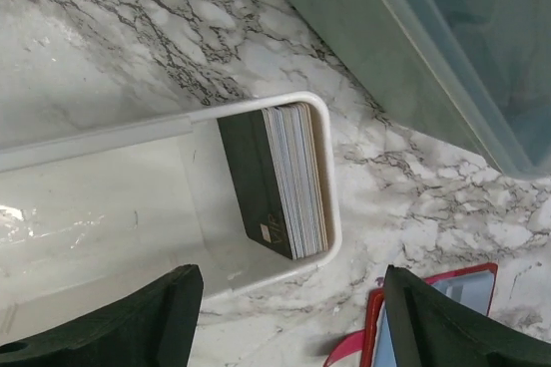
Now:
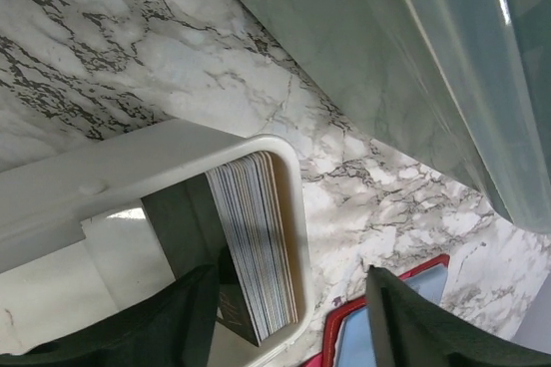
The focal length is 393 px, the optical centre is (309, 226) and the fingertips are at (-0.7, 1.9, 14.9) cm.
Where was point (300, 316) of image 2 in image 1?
[330, 246]
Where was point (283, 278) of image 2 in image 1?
[316, 207]
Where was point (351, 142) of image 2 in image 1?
[392, 136]
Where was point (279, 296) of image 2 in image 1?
[314, 223]
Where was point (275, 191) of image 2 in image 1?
[312, 136]
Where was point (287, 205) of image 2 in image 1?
[321, 148]
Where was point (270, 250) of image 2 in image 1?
[307, 182]
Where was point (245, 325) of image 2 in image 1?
[284, 241]
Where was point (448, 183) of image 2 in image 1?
[491, 191]
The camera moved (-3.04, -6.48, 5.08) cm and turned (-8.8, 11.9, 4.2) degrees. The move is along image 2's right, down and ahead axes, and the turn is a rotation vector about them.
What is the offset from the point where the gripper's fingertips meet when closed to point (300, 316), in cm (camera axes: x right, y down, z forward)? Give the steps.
Match in image 1: (330, 246)
Lens distortion: small
Without the rotation = (330, 246) rotated by (8.8, -11.9, -4.2) degrees = (247, 187)
Parallax in y = 187 - 316 = -129 px
Pixels from centre = 187 - 226 = -39 px
Depth = (focal length × move down - pixels from centre × move ahead) / parallax = (393 × (-6.48) - (-39) × 5.08) / (-129) = (-2546.64 - (-198.12)) / (-129) = -2348.52 / (-129) = 18.2 cm
Right of the camera = (x - centre x) × depth / focal length = (300 - 309) × 18.2 / 393 = -0.4 cm
Down from the camera = (y - centre y) × depth / focal length = (316 - 226) × 18.2 / 393 = 4.2 cm
Offset = (right, down, depth) - fingertips = (-0.4, 4.2, 18.2) - (-0.7, 1.9, 14.9) = (0.3, 2.3, 3.3) cm
If I closed now, would that point be between the fingertips? no
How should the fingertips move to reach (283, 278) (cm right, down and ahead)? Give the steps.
Match in image 1: (316, 207)
Lens distortion: small
Without the rotation = (316, 207) rotated by (8.8, -11.9, -4.2) degrees = (229, 147)
Parallax in y = 147 - 278 = -131 px
Pixels from centre = 147 - 226 = -79 px
Depth = (focal length × move down - pixels from centre × move ahead) / parallax = (393 × (-6.48) - (-79) × 5.08) / (-131) = (-2546.64 - (-401.32)) / (-131) = -2145.32 / (-131) = 16.4 cm
Right of the camera = (x - centre x) × depth / focal length = (283 - 309) × 16.4 / 393 = -1.1 cm
Down from the camera = (y - centre y) × depth / focal length = (278 - 226) × 16.4 / 393 = 2.2 cm
Offset = (right, down, depth) - fingertips = (-1.1, 2.2, 16.4) - (-0.7, 1.9, 14.9) = (-0.4, 0.3, 1.5) cm
If I closed now, would that point be between the fingertips? maybe
